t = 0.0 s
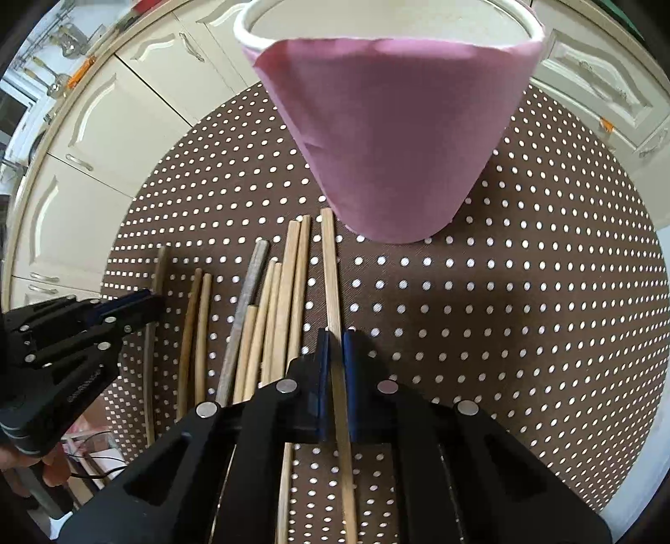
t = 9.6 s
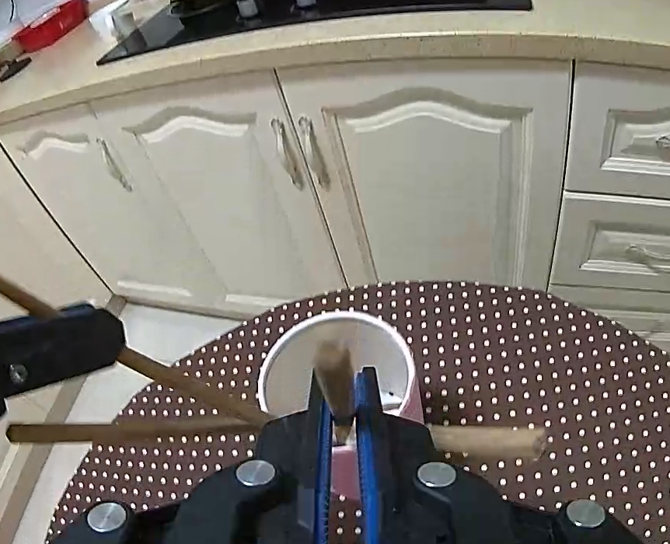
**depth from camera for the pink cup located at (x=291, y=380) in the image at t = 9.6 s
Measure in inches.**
10.0 inches

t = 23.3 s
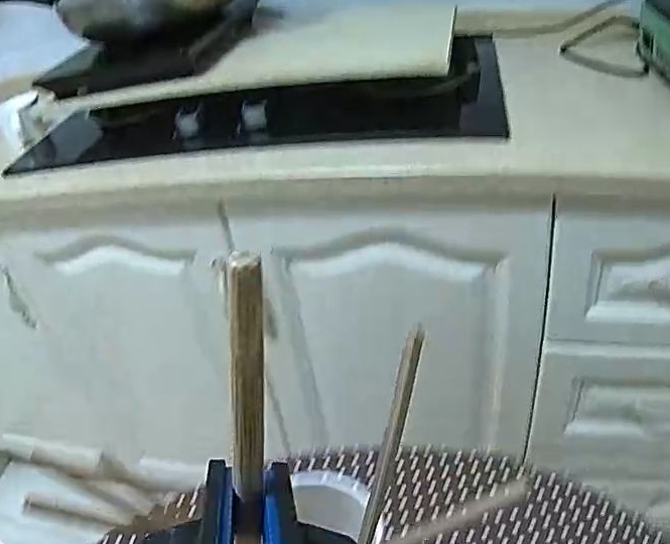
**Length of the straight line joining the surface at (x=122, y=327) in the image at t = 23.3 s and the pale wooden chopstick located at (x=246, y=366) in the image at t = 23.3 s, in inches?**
34.9 inches

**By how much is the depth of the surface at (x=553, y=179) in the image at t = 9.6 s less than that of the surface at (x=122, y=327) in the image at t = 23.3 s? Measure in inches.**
12.0 inches

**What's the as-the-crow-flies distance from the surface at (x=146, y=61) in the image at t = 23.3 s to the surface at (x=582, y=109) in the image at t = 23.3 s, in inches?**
23.5 inches

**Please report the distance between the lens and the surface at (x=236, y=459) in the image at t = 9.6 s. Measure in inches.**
12.9 inches

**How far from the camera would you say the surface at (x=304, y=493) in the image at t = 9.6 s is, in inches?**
3.0 inches

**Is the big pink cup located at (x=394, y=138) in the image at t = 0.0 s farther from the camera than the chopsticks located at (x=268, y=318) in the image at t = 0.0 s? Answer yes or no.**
no

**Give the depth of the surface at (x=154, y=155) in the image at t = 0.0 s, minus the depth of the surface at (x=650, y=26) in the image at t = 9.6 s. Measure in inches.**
15.4 inches

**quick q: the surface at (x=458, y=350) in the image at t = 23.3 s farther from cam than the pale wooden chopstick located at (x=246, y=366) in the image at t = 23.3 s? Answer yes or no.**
yes

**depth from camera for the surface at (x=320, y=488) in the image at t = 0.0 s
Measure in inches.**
4.6 inches

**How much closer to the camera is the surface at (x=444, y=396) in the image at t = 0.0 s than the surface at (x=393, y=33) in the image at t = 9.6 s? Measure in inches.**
16.4 inches

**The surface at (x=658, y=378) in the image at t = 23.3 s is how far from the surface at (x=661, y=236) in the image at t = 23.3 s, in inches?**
9.2 inches

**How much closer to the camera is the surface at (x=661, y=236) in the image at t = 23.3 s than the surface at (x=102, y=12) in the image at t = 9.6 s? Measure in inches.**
6.5 inches

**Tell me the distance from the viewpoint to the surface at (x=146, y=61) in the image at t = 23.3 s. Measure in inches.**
32.3 inches

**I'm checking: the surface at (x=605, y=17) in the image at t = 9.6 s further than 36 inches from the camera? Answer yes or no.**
no

